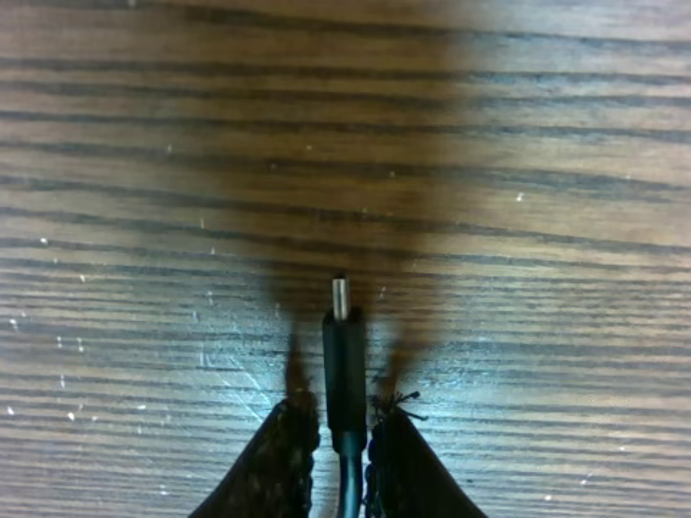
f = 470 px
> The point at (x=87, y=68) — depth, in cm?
Around 7.3 cm
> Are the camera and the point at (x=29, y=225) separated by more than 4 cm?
Yes
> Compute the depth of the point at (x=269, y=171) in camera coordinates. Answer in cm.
Around 7.9 cm
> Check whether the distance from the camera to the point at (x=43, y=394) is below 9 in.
Yes
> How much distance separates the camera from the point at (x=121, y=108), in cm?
Around 7.6 cm
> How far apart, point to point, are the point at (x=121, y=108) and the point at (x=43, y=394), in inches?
Around 2.7 in
